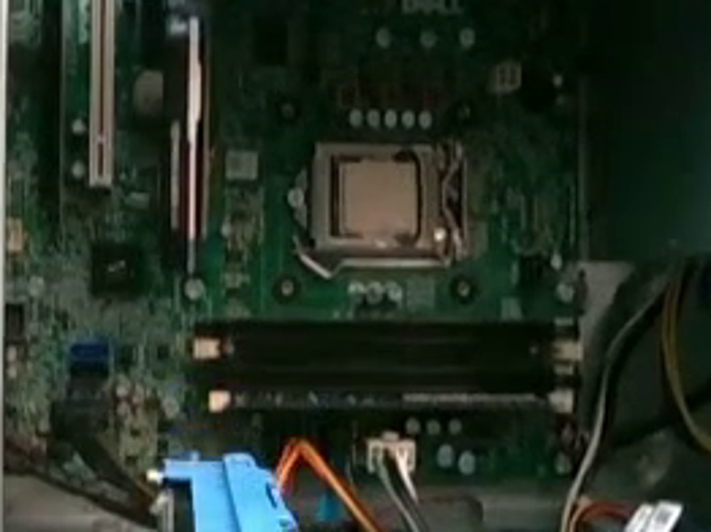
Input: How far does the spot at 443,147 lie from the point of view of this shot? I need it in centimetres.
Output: 46.4 centimetres, roughly.
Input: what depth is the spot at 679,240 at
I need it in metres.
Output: I'd say 0.410 metres.
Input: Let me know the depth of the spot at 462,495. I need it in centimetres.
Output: Roughly 47.5 centimetres from the viewpoint.
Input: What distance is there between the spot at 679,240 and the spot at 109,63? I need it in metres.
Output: My estimate is 0.228 metres.
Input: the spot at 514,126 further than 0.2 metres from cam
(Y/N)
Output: Y
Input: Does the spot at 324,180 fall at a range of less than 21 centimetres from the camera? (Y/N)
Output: N
